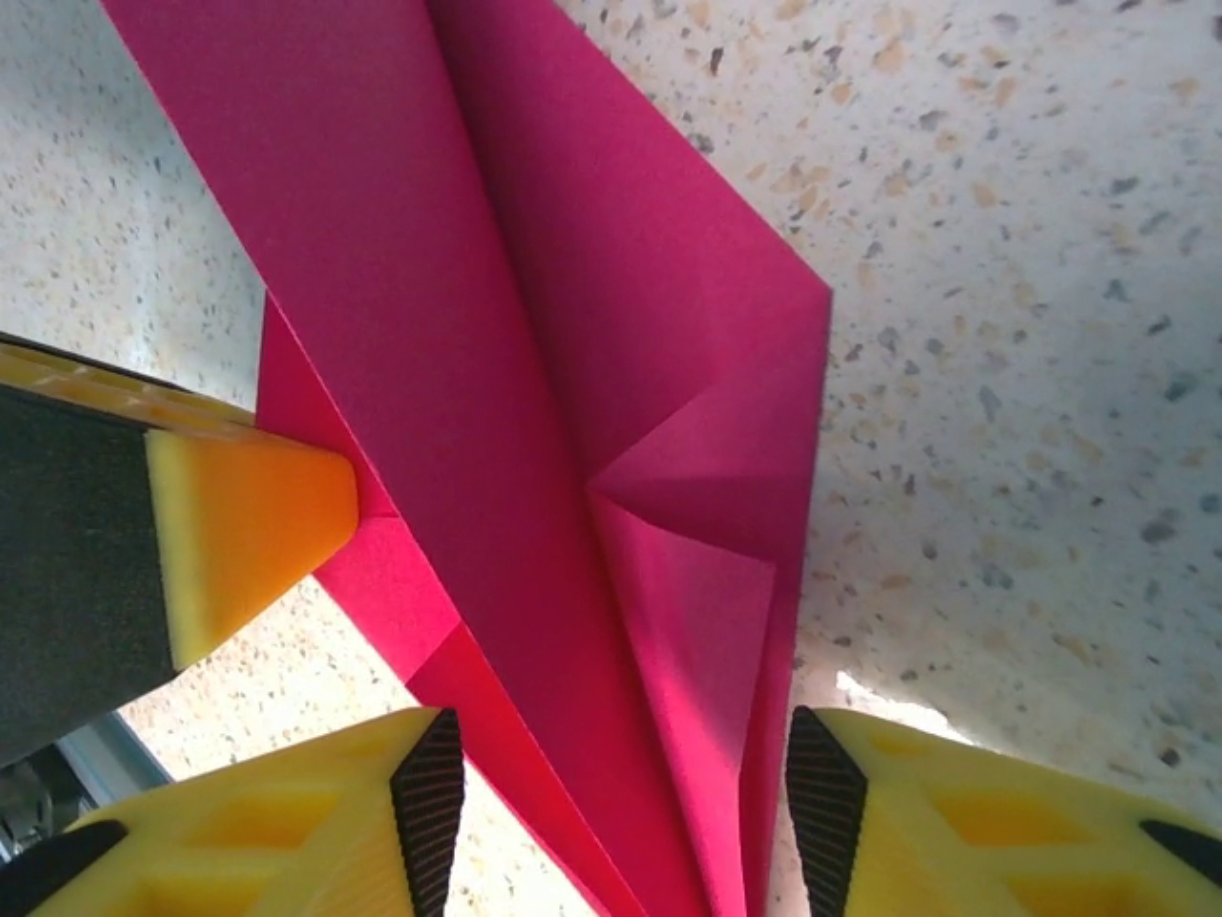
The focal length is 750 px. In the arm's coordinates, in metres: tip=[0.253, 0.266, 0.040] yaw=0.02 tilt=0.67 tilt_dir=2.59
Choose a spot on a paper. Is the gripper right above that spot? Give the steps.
Paper: at (558, 344)
Where the gripper would land: (722, 672)
Offset right in the picture ~ -0.031 m
Offset up in the picture ~ 0.051 m
Picture right, in the arm's axes = (cos(yaw), sin(yaw)) = (cos(0.02), sin(0.02)) = (1.000, 0.020)
Picture up, in the arm's axes = (-sin(yaw), cos(yaw)) = (-0.020, 1.000)
Move = offset right * picture right + offset up * picture up = -0.031 * (1.000, 0.020) + 0.051 * (-0.020, 1.000) = (-0.032, 0.050) m
Target = tip + move = (0.253, 0.266) + (-0.032, 0.050) = (0.221, 0.316) m
Distance to move = sqrt((-0.032)**2 + 0.050**2) = 0.059 m
Lined up (within 0.02 m)? 0.059 >= 0.02, so no
